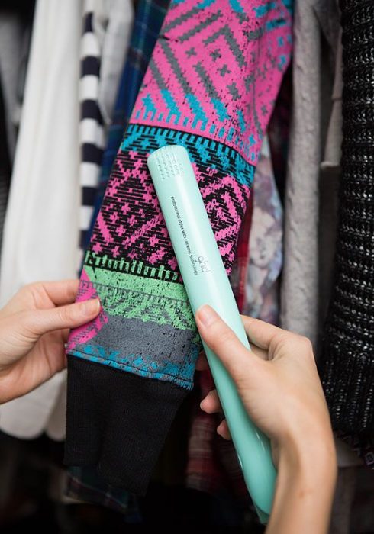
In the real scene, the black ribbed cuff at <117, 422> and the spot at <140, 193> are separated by 16.1 cm, point to point.
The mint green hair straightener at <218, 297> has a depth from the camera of 36.0 cm.
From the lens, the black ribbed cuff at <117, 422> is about 38.1 cm away.
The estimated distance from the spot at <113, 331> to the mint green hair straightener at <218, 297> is 8.0 cm.
